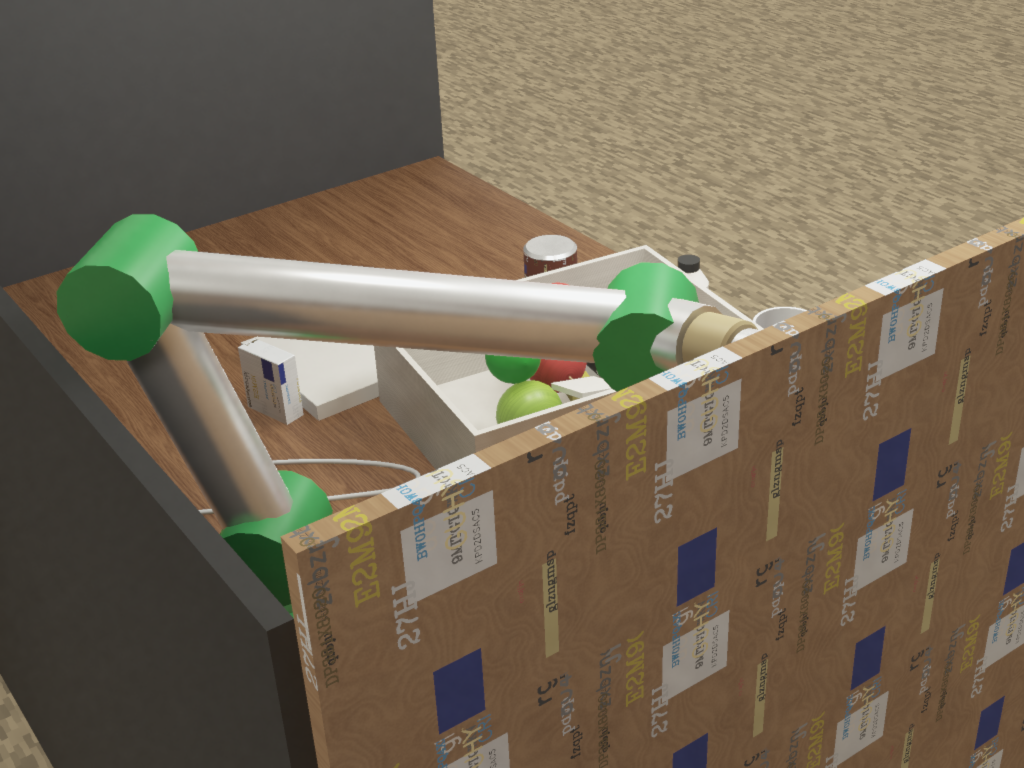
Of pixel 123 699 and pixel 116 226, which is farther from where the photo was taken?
pixel 123 699

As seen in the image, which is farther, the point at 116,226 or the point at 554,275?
the point at 554,275

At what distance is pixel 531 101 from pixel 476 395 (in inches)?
119.49

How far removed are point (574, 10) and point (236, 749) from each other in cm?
478.9

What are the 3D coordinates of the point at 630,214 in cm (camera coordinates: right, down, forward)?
(33.0, -47.3, 386.2)

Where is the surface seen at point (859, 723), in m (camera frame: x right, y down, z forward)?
(0.322, 0.315, 1.284)

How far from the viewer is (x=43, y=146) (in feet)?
6.75

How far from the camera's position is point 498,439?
151.0cm

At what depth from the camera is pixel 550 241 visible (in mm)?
1914

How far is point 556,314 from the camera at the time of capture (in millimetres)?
1295

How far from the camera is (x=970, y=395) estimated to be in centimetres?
115.8

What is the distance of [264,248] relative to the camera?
86.12 inches

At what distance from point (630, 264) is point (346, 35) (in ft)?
2.38

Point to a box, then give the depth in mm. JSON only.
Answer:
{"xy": [271, 381], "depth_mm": 1726}

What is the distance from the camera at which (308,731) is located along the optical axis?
3.163 feet

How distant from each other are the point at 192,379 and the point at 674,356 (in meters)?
0.44

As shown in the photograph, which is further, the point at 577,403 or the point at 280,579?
the point at 577,403

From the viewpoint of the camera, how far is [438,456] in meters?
1.63
